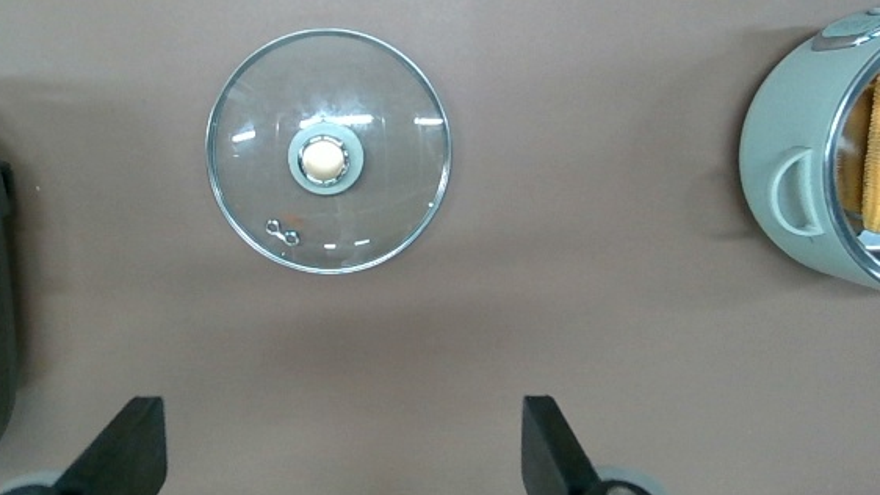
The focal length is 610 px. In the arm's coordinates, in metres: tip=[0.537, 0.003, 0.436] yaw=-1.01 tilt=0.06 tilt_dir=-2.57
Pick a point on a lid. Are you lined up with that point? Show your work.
Lid: pixel (328, 146)
Spot straight below the gripper: (373, 179)
Error right in the picture: about -0.039 m
Error up in the picture: about 0.038 m
Picture right, in the arm's axes = (cos(yaw), sin(yaw)) = (cos(-1.01), sin(-1.01)) = (0.532, -0.847)
Picture up, in the arm's axes = (-sin(yaw), cos(yaw)) = (0.847, 0.532)
Move = error right * picture right + error up * picture up = -0.039 * (0.532, -0.847) + 0.038 * (0.847, 0.532) = (0.011, 0.053) m
Target = tip + move = (0.537, 0.003) + (0.011, 0.053) = (0.548, 0.056) m
Length of the move = sqrt(0.011^2 + 0.053^2) = 0.054 m
Lined up (within 0.02 m)? 0.054 >= 0.02, so no
